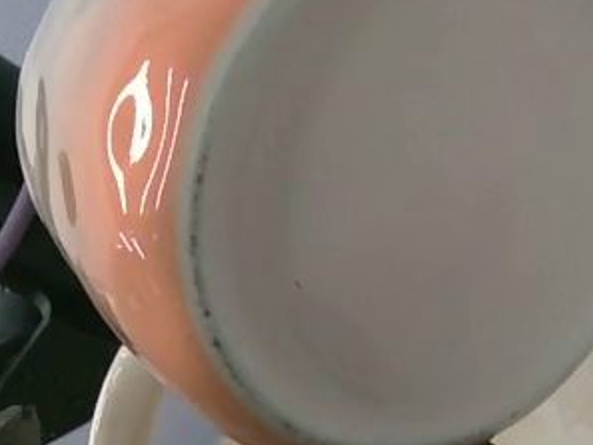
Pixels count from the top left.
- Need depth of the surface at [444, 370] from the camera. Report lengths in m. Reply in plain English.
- The surface at [444, 370] has a depth from the camera of 0.104 m.
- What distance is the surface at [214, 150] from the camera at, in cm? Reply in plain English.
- The z-distance from the camera to the surface at [214, 150] is 8.4 cm.
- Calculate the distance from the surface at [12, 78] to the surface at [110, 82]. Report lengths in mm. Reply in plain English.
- From the surface at [12, 78] to the surface at [110, 82] it is 204 mm.
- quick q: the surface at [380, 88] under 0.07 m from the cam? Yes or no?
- no
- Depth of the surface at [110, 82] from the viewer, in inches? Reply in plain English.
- Seen from the camera, the surface at [110, 82] lies at a depth of 3.7 in.
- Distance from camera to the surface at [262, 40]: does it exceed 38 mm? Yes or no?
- yes
